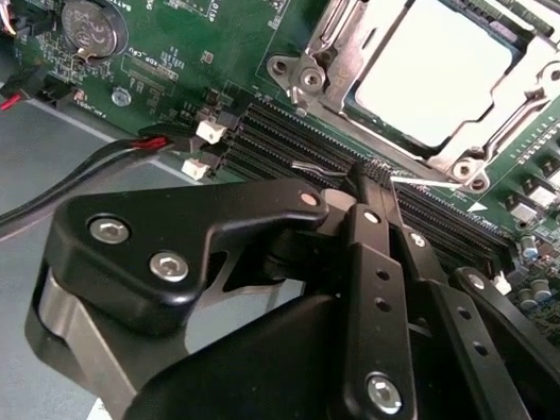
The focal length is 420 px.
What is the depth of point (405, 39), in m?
0.137
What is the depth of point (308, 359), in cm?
7.2
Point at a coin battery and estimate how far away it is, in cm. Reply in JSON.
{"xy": [91, 27], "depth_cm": 15.0}
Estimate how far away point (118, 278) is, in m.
0.067
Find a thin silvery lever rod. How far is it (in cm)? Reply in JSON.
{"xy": [426, 181], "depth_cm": 17.9}
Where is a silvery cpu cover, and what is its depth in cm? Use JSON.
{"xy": [337, 37], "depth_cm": 14.1}
